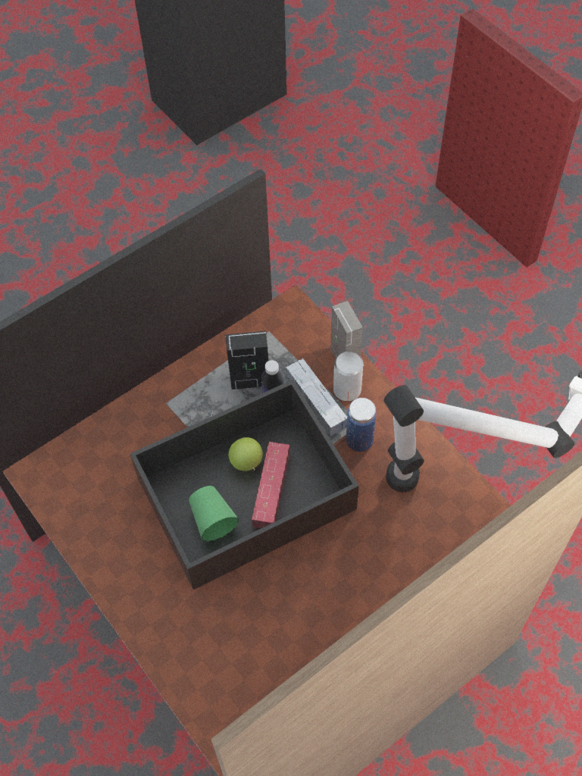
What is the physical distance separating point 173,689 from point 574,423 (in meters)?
1.033

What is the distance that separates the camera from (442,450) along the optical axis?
7.995ft

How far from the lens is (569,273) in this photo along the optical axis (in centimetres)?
347.3

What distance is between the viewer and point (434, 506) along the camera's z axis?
7.759ft

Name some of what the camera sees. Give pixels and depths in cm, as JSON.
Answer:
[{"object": "box", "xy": [345, 330], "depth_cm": 239.4}, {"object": "jar", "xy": [361, 424], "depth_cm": 232.7}]

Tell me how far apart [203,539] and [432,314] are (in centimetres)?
139.6

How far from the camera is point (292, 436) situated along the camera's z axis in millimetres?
2457

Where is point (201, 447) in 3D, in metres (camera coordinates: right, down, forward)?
(-0.203, 0.135, 2.423)

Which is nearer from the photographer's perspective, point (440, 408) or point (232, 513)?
point (440, 408)

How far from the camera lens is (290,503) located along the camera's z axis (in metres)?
2.369

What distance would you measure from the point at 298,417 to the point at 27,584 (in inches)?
39.87

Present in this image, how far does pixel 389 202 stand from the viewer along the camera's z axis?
364.1 cm

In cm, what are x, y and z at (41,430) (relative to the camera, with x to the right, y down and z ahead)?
(-62.0, 10.6, 264.7)

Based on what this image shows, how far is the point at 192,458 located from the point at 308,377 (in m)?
0.331

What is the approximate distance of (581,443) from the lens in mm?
3151

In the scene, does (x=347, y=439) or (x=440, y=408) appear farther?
(x=347, y=439)

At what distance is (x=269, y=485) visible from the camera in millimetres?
2348
